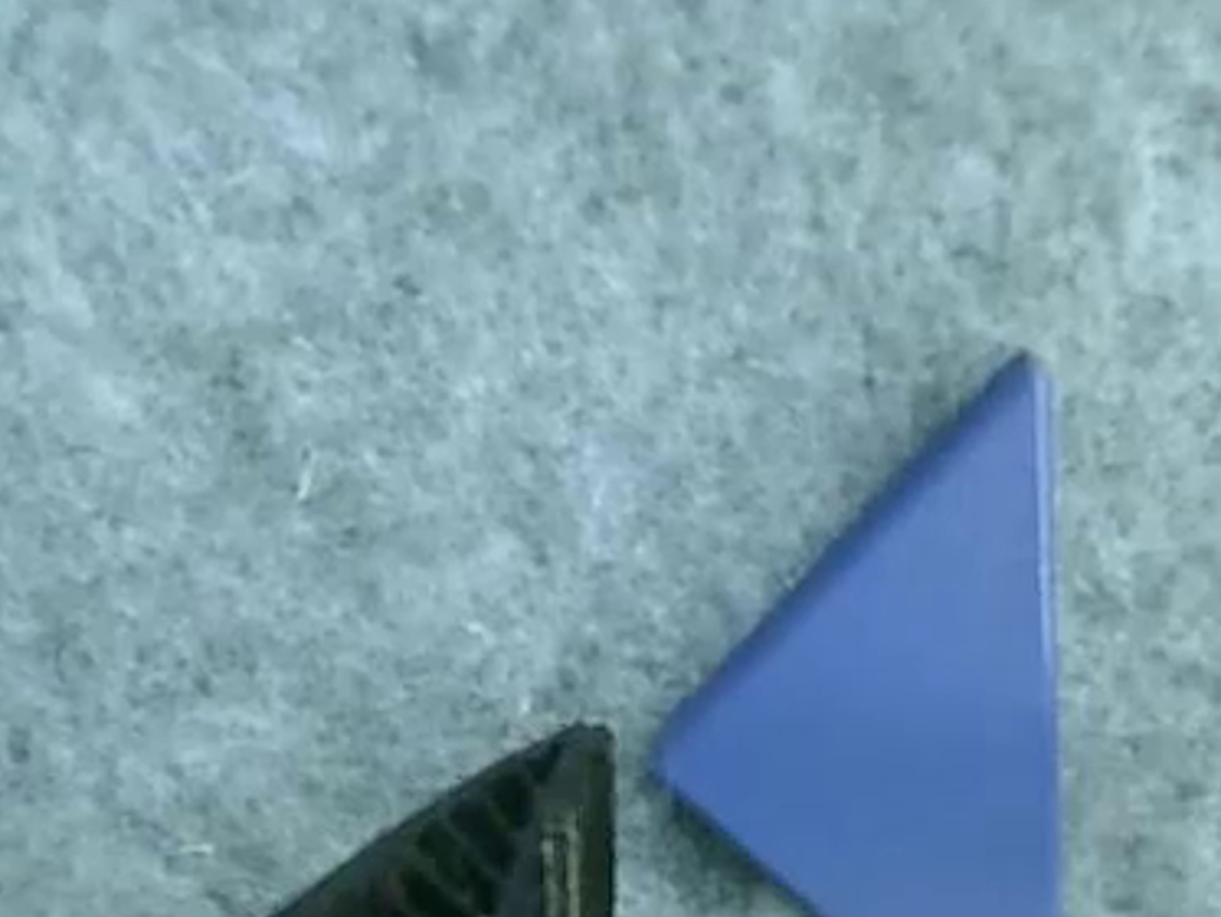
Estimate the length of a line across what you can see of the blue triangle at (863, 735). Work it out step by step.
True span: about 3.3 cm
Edges: (655, 738), (1055, 733)
Apparent span = sqrt((1055 - 655)^2 + (738 - 733)^2) = 400 px
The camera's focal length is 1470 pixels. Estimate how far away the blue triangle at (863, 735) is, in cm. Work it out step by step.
Depth = focal length * true span / apparent span = 1470 * 3.3 / 400 = 12.1 cm
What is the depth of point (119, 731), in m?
0.135
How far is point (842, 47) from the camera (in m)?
0.120
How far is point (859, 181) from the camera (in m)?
0.123
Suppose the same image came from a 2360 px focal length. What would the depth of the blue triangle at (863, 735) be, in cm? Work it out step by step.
Depth = focal length * true span / apparent span = 2360 * 3.3 / 400 = 19.5 cm
